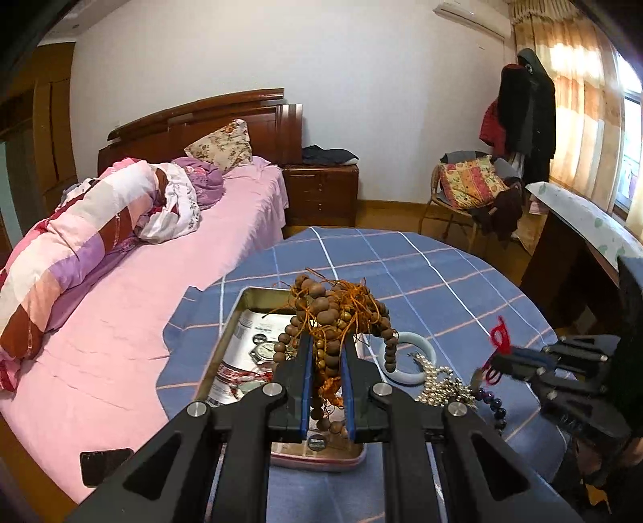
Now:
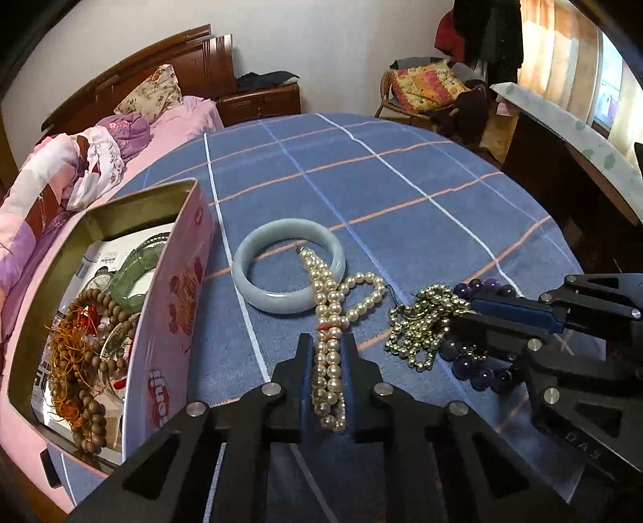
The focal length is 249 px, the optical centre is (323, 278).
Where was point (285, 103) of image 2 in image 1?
[344, 184]
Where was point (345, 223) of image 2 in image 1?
[432, 336]
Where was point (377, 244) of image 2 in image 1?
[449, 350]
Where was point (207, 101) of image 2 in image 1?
[275, 166]
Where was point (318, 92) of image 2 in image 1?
[372, 175]
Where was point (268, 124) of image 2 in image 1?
[367, 237]
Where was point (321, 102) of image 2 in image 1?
[374, 186]
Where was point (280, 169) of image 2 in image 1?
[387, 288]
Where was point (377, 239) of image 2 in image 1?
[449, 346]
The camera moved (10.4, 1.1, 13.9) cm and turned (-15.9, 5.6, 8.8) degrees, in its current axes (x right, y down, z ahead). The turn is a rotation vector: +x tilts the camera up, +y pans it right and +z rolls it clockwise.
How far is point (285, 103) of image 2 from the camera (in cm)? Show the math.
In image 1: (344, 184)
Lens distortion: too large to triangulate
Depth by eye ≈ 128.6 cm
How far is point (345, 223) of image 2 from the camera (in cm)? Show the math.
In image 1: (432, 336)
Lens distortion: too large to triangulate
Depth by eye ≈ 19.2 cm
